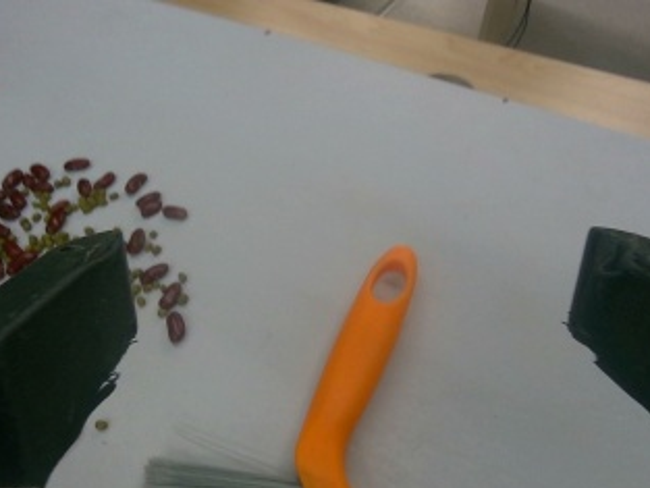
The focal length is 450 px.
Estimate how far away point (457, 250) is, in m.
0.243
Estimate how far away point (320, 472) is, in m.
0.165
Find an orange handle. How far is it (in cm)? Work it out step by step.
Location: (370, 329)
Opposite edges: (326, 362), (379, 378)
Apparent span = √((379 − 326)² + (378 − 362)²) = 55 px
True span ≈ 2.4 cm
Distance = focal length × true span ÷ apparent span = 450 × 2.4 ÷ 55 = 19.6 cm
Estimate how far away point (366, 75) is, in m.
0.342
